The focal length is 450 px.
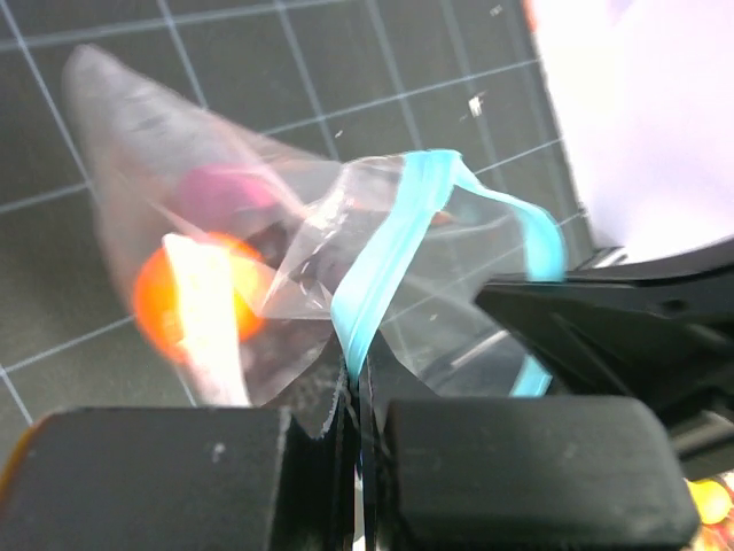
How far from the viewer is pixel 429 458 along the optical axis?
1.25 inches

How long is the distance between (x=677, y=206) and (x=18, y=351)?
0.735 meters

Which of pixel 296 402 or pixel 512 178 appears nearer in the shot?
pixel 296 402

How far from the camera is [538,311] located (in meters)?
0.189

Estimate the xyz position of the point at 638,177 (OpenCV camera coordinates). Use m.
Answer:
(0.373, -0.139, 0.616)

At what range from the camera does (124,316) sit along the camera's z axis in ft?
1.181

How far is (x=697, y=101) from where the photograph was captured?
524 mm

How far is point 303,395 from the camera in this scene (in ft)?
0.277

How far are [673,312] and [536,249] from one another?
2.19 inches

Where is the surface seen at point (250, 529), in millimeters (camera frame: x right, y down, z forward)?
(-8, 16, 29)

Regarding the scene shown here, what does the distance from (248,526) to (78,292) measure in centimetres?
38.2

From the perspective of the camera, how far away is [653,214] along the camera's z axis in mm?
624

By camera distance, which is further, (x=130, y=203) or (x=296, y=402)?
(x=130, y=203)

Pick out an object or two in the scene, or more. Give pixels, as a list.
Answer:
- light-blue zipper (390, 241)

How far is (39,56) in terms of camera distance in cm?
33.3

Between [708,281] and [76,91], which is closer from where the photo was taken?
[708,281]

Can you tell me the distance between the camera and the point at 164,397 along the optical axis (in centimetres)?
37.4

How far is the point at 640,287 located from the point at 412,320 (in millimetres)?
329
